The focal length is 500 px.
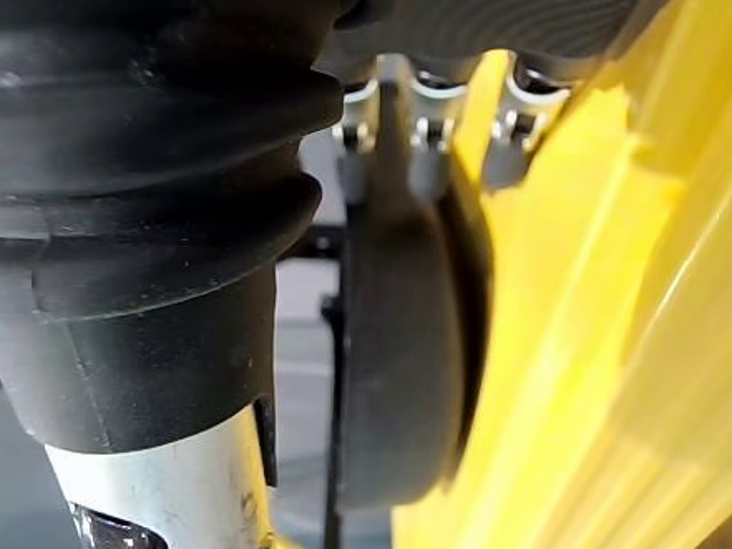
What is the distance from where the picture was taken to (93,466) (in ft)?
0.247

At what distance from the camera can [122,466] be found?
2.96 inches

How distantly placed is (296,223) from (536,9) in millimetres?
53

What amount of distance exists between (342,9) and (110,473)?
7.4cm

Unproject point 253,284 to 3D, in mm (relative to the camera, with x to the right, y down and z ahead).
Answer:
(-16, 1, 72)

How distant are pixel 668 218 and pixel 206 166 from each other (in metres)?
0.113

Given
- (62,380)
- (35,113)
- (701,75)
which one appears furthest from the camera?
(701,75)

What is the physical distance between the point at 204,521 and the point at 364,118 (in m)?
0.111

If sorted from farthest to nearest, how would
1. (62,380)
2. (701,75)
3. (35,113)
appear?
(701,75) > (62,380) > (35,113)

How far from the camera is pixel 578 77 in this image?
12.8cm

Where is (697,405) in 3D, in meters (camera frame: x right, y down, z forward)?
(0.090, 0.035, 0.138)

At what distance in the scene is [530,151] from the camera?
16.3cm

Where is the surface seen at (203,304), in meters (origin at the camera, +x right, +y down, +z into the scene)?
(-0.022, 0.004, 0.067)

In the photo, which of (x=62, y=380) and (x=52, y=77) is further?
(x=62, y=380)

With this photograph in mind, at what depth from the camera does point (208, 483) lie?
0.270 feet

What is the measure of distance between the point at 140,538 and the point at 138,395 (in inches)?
1.12

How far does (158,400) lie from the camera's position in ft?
0.234

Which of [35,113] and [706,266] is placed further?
[706,266]

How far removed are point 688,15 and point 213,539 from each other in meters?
0.136

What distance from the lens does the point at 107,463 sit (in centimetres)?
7.5

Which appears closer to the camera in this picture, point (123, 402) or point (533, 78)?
point (123, 402)

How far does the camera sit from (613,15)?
8.4 cm

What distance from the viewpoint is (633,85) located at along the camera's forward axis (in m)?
0.119
